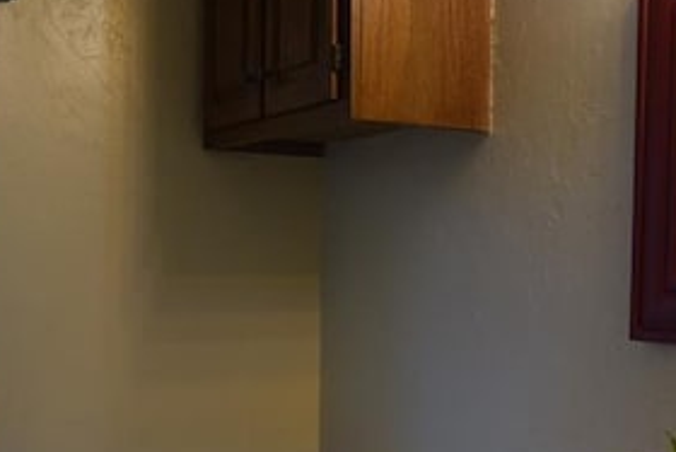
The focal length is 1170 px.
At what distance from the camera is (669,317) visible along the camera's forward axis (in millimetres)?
1688

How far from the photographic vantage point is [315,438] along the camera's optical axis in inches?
110

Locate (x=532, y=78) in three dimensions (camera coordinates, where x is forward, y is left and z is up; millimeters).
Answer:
(2036, -338, 255)

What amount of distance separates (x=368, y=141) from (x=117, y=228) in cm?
58

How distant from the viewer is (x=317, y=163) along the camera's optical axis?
2804 mm

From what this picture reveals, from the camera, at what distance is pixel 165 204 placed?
8.76 feet

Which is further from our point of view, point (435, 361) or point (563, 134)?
point (435, 361)

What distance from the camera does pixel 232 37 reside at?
8.24 feet

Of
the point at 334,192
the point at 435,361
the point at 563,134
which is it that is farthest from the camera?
the point at 334,192

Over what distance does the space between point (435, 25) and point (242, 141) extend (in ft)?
2.03

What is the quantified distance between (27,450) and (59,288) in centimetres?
35

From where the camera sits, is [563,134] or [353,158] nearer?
[563,134]

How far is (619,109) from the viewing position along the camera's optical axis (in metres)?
1.83

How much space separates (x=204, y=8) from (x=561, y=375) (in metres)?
1.26

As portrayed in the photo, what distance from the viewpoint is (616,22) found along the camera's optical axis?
6.05 ft

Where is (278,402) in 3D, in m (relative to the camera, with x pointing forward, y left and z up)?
(2.76, 0.14, -0.41)

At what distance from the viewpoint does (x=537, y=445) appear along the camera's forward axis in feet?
6.56

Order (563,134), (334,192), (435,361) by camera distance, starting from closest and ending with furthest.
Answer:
(563,134) < (435,361) < (334,192)

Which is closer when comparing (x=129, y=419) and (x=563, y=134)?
(x=563, y=134)

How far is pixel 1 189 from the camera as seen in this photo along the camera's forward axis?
250 cm

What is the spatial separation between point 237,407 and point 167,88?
2.42ft

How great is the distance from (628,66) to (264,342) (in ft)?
4.05

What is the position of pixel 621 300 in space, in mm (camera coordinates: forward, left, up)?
(1820, -447, -118)
